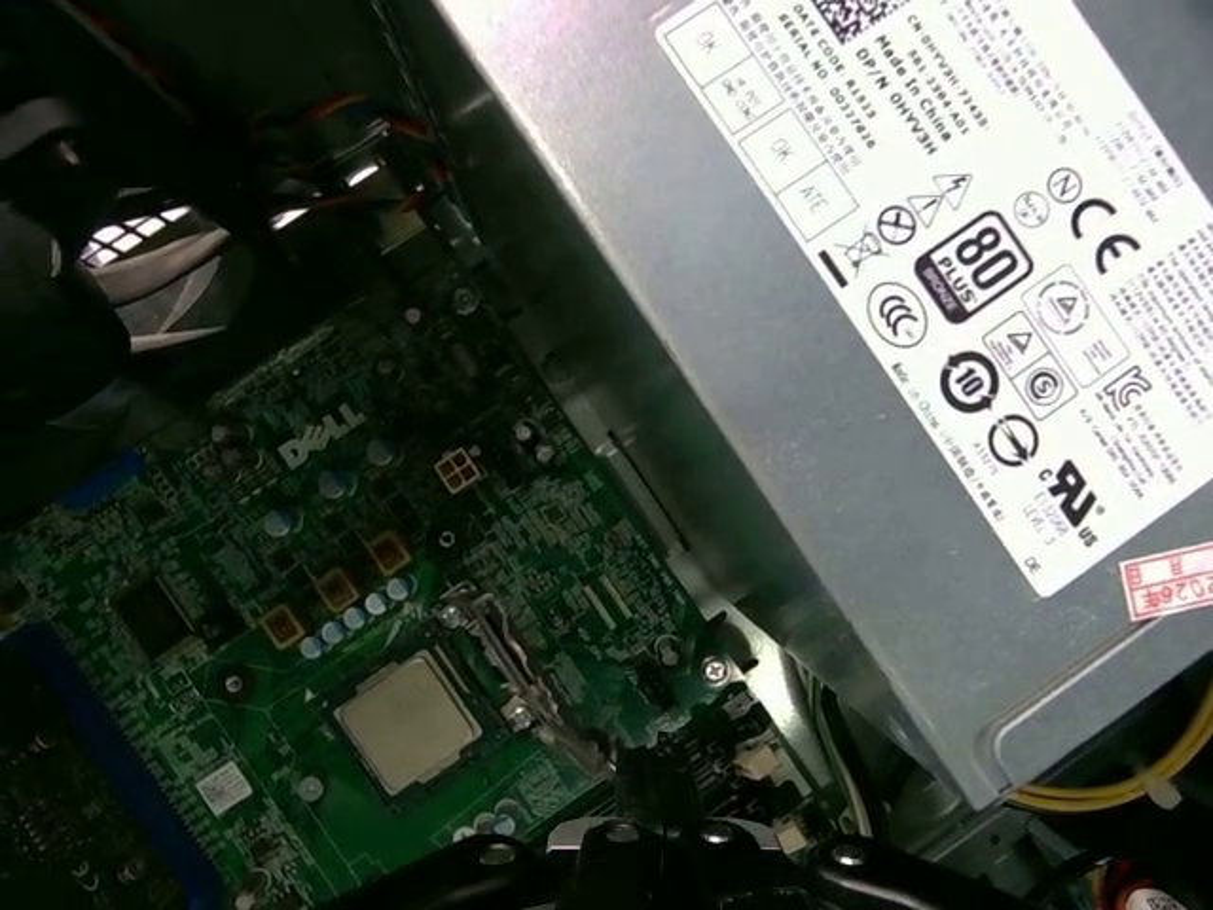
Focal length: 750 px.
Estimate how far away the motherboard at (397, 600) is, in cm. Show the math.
Physical span ≈ 16.1 cm
Opposite edges: (143, 765), (603, 468)
Apparent span = √((603 − 143)² + (765 − 468)²) = 548 px
Distance from the camera = focal length × physical span ÷ apparent span = 750 × 16.1 ÷ 548 = 22.0 cm
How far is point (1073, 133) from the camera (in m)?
0.085
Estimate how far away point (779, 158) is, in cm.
8.4
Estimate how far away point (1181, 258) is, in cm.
8.5
